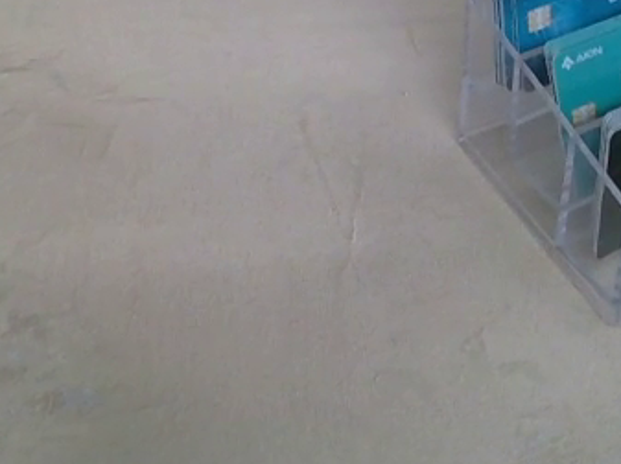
The distance from the fingertips to the card stand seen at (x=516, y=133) is 21.0 centimetres.
